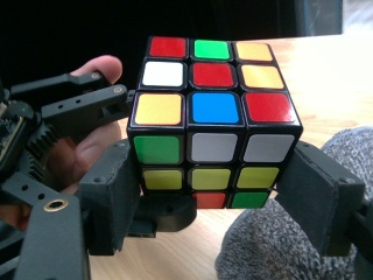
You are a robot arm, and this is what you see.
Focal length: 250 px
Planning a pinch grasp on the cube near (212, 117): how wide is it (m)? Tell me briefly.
Edge to edge, the cube near (212, 117) spans 0.053 metres.
